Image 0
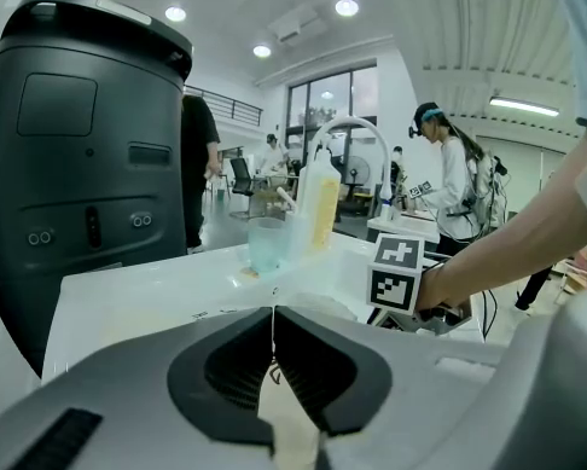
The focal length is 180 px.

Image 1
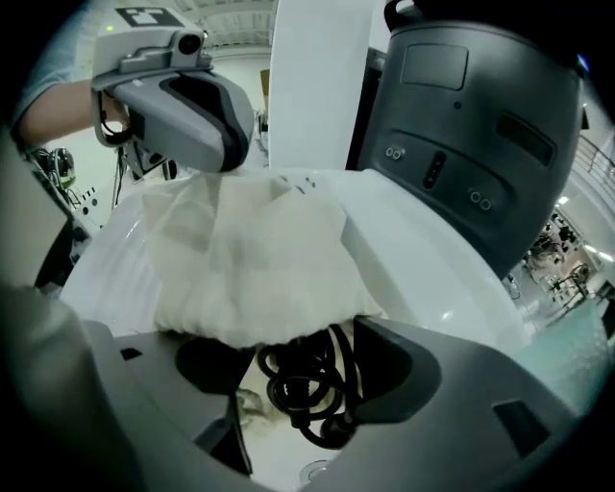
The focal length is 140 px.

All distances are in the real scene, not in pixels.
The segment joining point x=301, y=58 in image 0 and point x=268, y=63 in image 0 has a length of 1.08 m.
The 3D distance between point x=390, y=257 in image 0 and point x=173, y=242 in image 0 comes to 0.53 m.
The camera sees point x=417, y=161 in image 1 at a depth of 0.26 m.
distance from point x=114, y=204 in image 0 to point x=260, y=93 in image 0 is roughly 7.16 m
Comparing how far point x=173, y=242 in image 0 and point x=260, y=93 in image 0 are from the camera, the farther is point x=260, y=93 in image 0.
